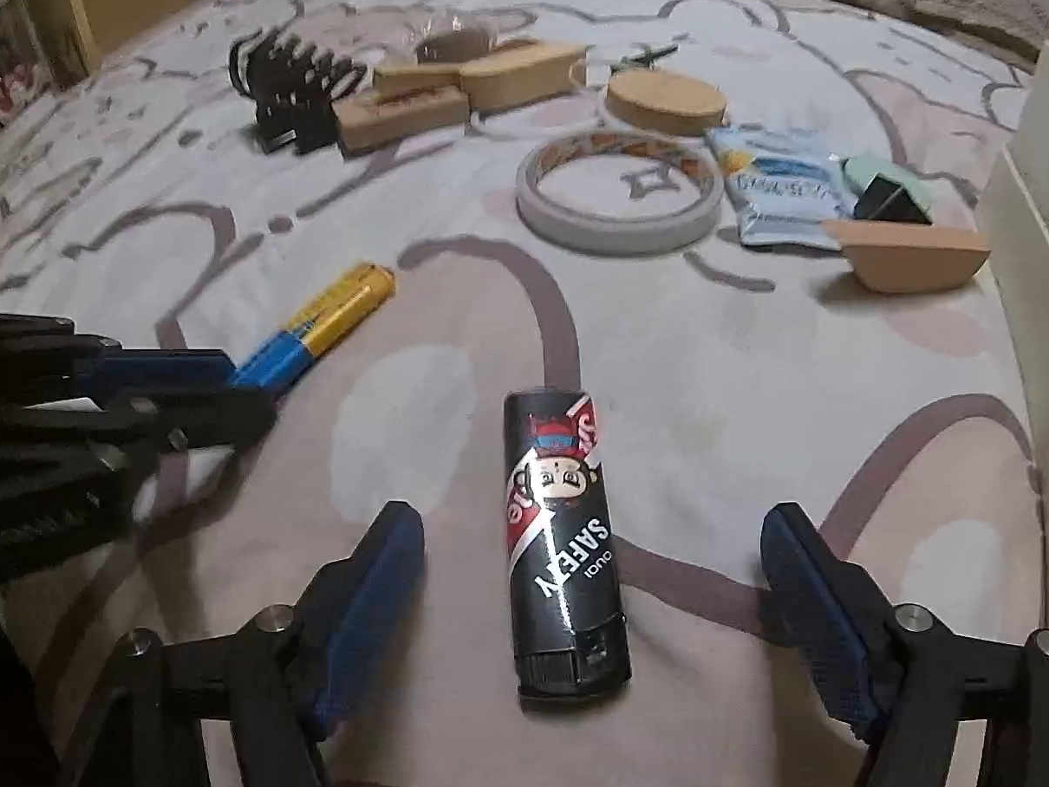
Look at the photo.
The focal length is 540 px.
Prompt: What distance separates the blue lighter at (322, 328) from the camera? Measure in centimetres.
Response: 16.1 centimetres.

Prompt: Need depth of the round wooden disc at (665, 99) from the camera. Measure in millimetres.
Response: 255 millimetres.

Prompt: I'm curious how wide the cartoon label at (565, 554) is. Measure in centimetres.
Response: 2.4 centimetres.

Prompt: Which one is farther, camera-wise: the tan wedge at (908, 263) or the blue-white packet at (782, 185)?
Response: The blue-white packet.

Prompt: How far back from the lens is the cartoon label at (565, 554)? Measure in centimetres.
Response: 11.5 centimetres.

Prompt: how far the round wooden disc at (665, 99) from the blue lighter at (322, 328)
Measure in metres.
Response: 0.203 metres.

